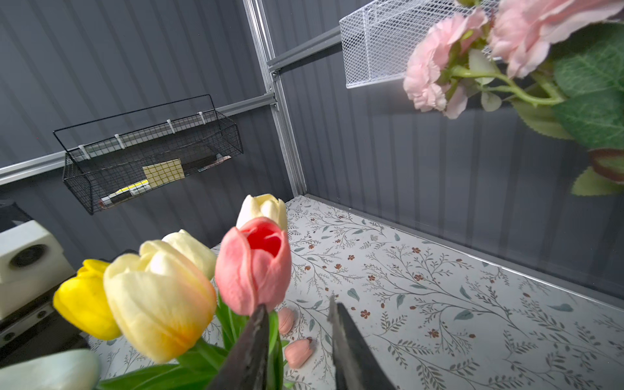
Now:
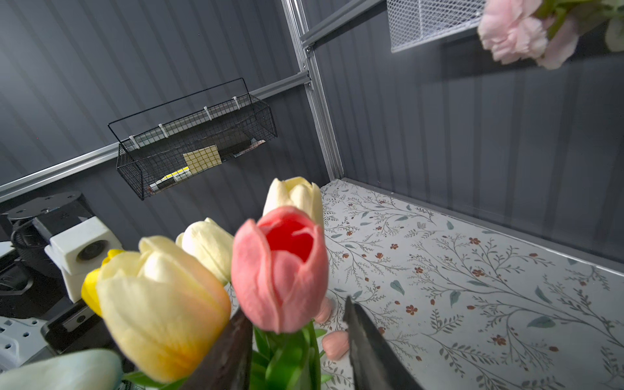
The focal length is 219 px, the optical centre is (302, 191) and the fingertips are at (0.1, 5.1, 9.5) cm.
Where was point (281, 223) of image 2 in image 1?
[257, 229]
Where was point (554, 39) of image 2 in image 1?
[452, 99]
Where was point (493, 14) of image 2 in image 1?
[412, 77]
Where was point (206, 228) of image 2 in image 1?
[181, 239]
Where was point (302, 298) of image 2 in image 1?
[272, 284]
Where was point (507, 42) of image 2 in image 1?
[422, 97]
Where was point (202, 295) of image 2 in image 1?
[198, 286]
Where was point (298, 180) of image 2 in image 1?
[267, 197]
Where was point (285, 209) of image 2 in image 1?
[260, 219]
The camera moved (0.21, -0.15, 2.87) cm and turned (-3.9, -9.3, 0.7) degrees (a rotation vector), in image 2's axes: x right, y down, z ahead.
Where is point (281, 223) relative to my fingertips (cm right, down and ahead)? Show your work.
In image 1: (257, 229)
Lens distortion: small, but non-square pixels can throw off triangulation
Depth: about 7.7 cm
Right of the camera = (x - centre x) * depth / focal length = (281 - 302) * 7.7 / 219 = -0.7 cm
Down from the camera = (y - centre y) * depth / focal length = (223 - 191) * 7.7 / 219 = 1.1 cm
From the fingertips = (right, down, depth) - fingertips = (-0.7, 1.1, 7.7) - (0.1, 5.1, 9.5) = (-0.8, -4.0, -1.8) cm
If I closed now, would that point be between the fingertips? no
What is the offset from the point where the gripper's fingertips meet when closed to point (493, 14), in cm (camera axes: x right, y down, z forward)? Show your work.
In image 1: (412, 77)
Lens distortion: small
Corrected for the turn = (412, 77) rotated by (3.9, 9.3, -0.7) degrees = (465, 42)
Disparity in x = 465 - 493 = -28 px
Pixels from centre = 465 - 302 = 163 px
Depth = (focal length * move right - pixels from centre * move ahead) / disparity = (219 * 0.21 - 163 * 2.87) / (-28) = (45.99 - 467.81) / (-28) = -421.82 / (-28) = 15.1 cm
Right of the camera: about 13.2 cm
Down from the camera: about -11.4 cm
From the fingertips = (right, down, depth) - fingertips = (13.2, -11.4, 15.1) - (0.1, 5.1, 9.5) = (13.1, -16.5, 5.6) cm
If I closed now, would that point be between the fingertips? no
